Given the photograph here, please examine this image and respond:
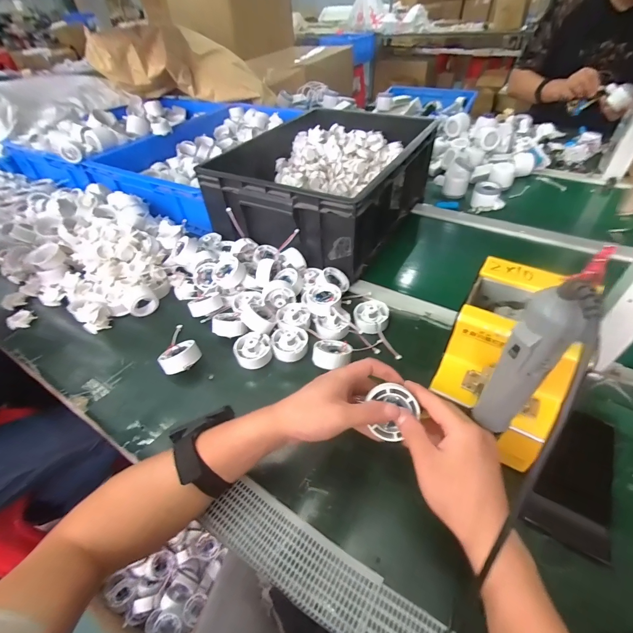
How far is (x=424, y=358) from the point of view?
1.585ft

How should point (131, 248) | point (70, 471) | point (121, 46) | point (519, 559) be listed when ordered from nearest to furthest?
1. point (519, 559)
2. point (131, 248)
3. point (70, 471)
4. point (121, 46)

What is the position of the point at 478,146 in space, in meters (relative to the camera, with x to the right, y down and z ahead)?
(0.459, -0.483, 0.940)

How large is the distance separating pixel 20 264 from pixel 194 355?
0.527 metres

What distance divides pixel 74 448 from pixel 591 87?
68.22 inches

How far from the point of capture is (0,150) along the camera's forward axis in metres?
1.034

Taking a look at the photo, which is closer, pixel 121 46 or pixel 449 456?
pixel 449 456

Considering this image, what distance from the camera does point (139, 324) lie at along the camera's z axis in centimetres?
59.4

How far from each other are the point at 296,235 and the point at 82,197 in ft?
1.578

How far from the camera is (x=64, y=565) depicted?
0.952ft

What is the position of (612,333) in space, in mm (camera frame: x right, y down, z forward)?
(359, 21, 402)

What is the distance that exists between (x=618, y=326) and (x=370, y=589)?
40.2 cm

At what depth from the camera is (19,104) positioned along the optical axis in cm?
100.3

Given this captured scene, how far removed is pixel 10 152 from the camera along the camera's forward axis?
101.3cm

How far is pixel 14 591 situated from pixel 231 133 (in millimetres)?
1175

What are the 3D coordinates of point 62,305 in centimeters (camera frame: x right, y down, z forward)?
(-49.0, -2.1, 63.9)

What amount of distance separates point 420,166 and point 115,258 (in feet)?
2.259

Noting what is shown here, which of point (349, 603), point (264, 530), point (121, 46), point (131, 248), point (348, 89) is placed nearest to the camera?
point (349, 603)

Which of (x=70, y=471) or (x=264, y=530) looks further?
(x=70, y=471)

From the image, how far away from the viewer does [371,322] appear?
53.4 centimetres

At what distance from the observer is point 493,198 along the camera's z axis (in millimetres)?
775

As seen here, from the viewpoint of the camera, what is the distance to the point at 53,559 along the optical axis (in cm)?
29.0

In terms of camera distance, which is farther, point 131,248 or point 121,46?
point 121,46
